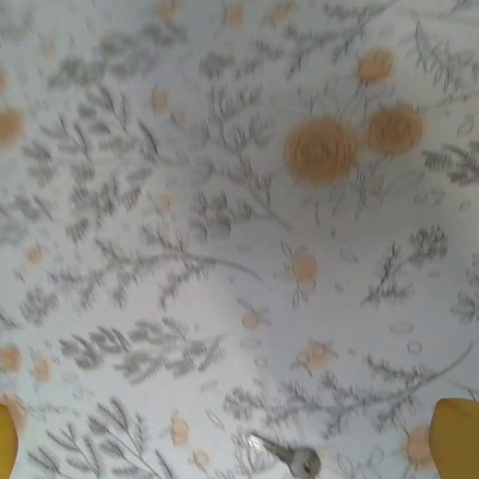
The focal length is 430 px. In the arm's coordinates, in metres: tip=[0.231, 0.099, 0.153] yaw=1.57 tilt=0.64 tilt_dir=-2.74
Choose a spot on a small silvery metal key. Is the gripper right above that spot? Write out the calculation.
Small silvery metal key: at (294, 462)
Where the gripper would land: (296, 364)
Offset right in the picture ≈ -0.003 m
Offset up in the picture ≈ -0.051 m
Picture right, in the arm's axes = (cos(yaw), sin(yaw)) = (cos(1.57), sin(1.57)) = (0.001, 1.000)
Picture up, in the arm's axes = (-sin(yaw), cos(yaw)) = (-1.000, 0.001)
Move = offset right × picture right + offset up × picture up = -0.003 × (0.001, 1.000) + (-0.051) × (-1.000, 0.001) = (0.051, -0.003) m
Goal = tip + move = (0.231, 0.099) + (0.051, -0.003) = (0.282, 0.096) m
Length of the move = √(0.051² + (-0.003)²) = 0.051 m
Lined up (within 0.02 m)? 0.051 ≥ 0.02, so no
